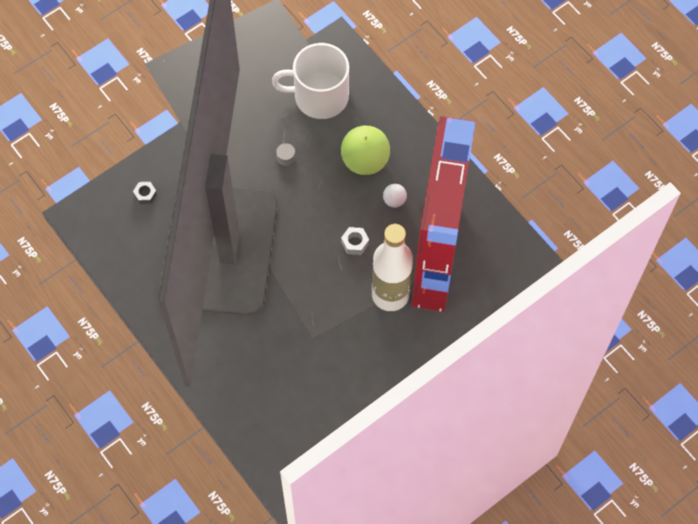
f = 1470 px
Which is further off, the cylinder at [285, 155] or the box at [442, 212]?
The cylinder.
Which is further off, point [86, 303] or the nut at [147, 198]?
Point [86, 303].
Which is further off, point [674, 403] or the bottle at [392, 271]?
Point [674, 403].
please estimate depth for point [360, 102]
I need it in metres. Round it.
2.5 m.
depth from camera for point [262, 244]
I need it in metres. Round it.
2.4 m.
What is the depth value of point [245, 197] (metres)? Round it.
2.4 m.
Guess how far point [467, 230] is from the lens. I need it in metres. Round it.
2.4 m.
